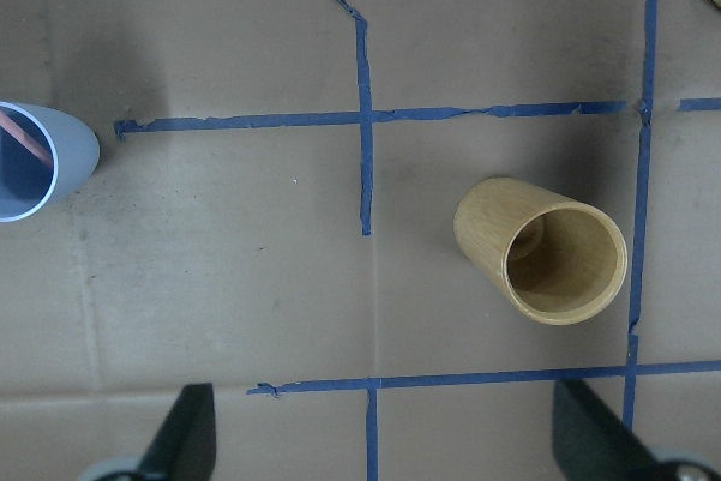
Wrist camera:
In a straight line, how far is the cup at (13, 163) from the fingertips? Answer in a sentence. From the fingertips, the distance to the cup at (13, 163) comes to 38.0 cm.
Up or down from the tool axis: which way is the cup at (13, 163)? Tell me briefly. Go up.
